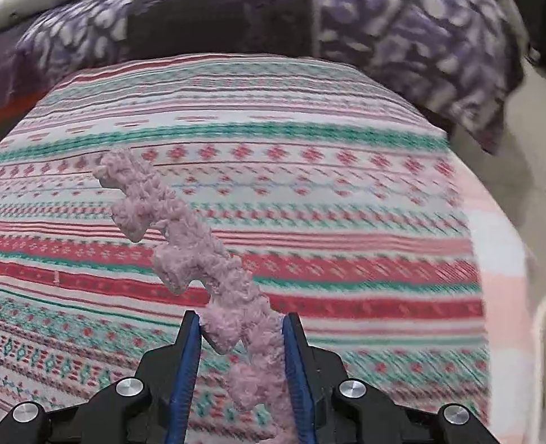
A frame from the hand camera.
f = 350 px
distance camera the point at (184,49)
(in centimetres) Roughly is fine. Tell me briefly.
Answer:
The point at (184,49) sits 42 cm from the camera.
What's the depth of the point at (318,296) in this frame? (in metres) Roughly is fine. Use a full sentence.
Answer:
In camera coordinates, the point at (318,296) has a depth of 0.22 m.
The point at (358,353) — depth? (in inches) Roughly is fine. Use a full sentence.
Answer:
The point at (358,353) appears at a camera distance of 8 in.
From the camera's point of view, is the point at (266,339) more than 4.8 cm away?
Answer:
Yes.
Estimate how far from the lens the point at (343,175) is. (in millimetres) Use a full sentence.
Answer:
Along the camera's viewing axis, the point at (343,175) is 266 mm out.
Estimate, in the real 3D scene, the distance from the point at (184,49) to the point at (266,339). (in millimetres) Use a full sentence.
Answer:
The vector from the point at (184,49) to the point at (266,339) has a length of 430 mm.
